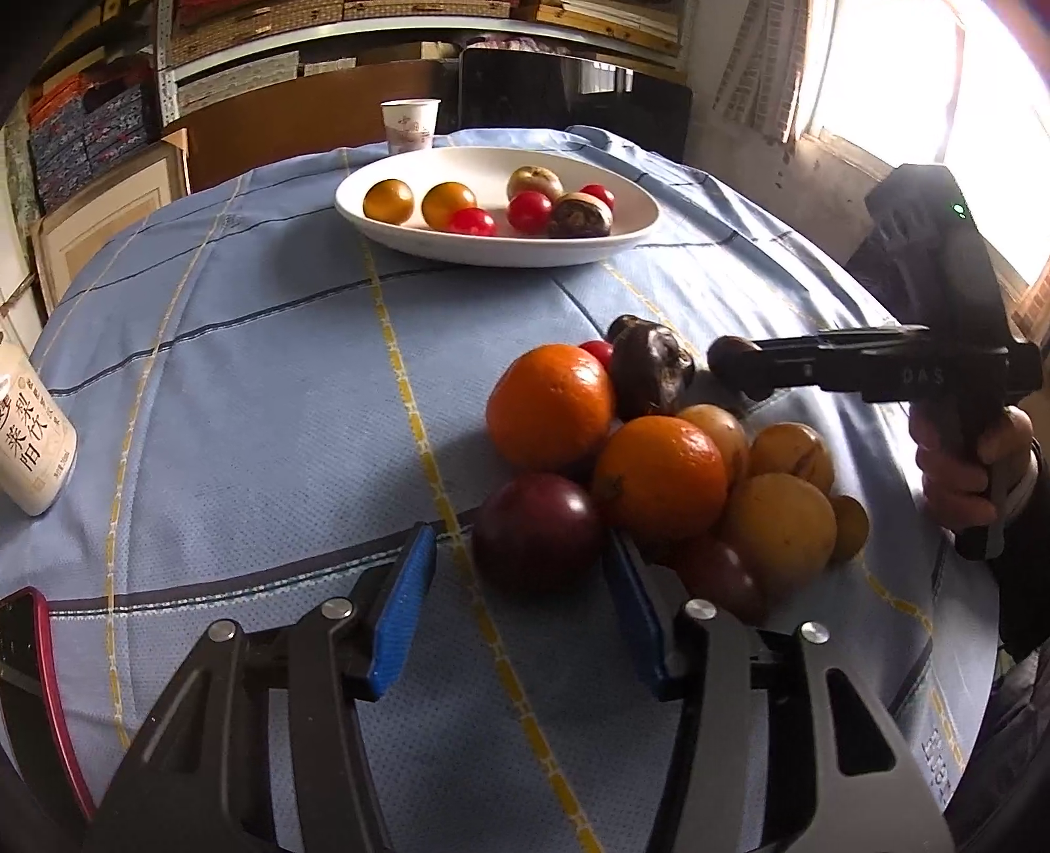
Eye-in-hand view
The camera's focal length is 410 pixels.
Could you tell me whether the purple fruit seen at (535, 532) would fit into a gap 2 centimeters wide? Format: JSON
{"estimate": false}
